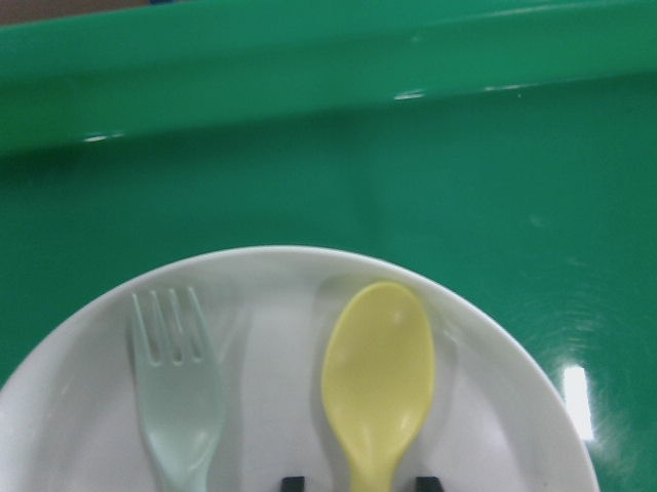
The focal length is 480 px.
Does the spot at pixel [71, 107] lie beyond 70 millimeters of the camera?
yes
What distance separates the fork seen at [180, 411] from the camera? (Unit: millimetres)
approximately 143 millimeters
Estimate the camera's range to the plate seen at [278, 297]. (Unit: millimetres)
approximately 146 millimeters
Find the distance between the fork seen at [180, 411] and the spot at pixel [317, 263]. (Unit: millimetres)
approximately 61 millimeters
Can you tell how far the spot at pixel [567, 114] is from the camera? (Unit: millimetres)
approximately 155 millimeters
